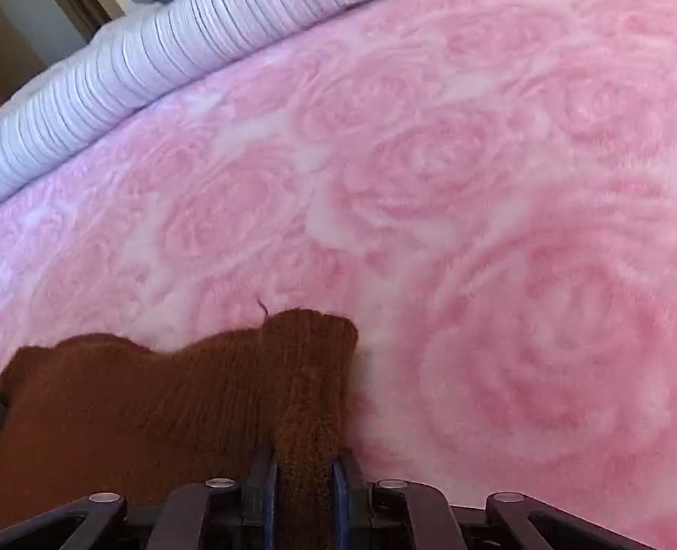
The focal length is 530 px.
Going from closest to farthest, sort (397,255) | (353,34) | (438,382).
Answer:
(438,382) < (397,255) < (353,34)

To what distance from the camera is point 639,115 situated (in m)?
0.235

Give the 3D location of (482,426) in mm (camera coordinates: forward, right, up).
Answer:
(167, 48, -49)

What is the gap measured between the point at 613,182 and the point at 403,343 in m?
0.121

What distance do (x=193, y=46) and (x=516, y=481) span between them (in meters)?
0.539

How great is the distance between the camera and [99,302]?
0.347 m

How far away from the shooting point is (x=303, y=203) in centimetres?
30.9

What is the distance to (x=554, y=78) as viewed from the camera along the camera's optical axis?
28.6 centimetres

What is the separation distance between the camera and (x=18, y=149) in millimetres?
647

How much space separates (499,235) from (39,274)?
408mm

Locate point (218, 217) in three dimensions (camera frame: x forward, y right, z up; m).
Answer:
(0.345, -0.079, 0.039)

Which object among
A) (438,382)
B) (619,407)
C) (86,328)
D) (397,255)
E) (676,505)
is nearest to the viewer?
(676,505)

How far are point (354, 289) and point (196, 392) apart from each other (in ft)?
0.286

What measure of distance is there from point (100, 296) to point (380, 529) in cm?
31.9

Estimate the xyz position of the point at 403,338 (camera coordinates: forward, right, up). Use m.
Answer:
(0.209, 0.026, -0.025)

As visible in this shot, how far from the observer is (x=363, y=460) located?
17.9 cm

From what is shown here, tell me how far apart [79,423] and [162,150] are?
0.333m

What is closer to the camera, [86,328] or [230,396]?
[230,396]

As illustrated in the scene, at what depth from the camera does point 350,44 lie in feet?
1.460

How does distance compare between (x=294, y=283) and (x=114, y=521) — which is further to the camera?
(x=294, y=283)

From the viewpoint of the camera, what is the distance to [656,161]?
210 millimetres

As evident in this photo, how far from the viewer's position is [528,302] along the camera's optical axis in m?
0.193
